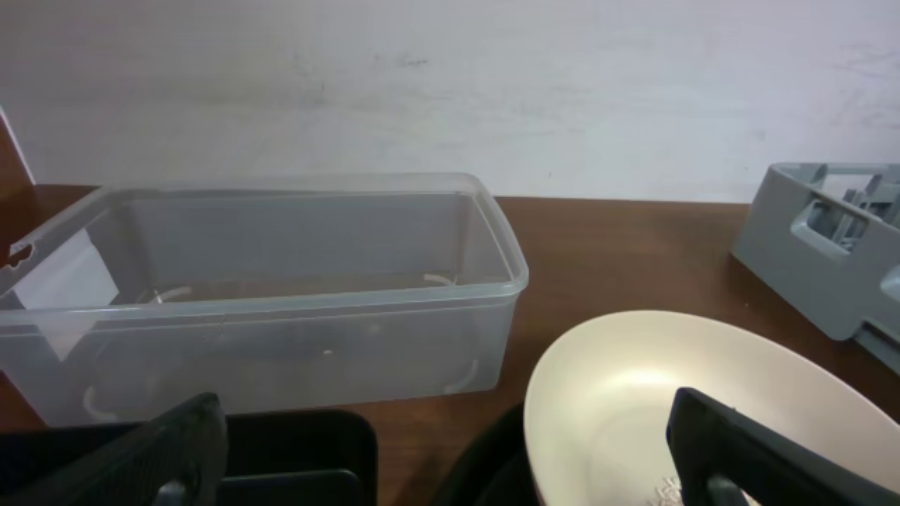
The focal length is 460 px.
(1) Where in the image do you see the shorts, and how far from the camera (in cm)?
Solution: I don't see the shorts anywhere in the frame.
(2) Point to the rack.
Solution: (844,253)
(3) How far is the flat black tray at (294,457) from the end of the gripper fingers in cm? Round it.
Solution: 20 centimeters
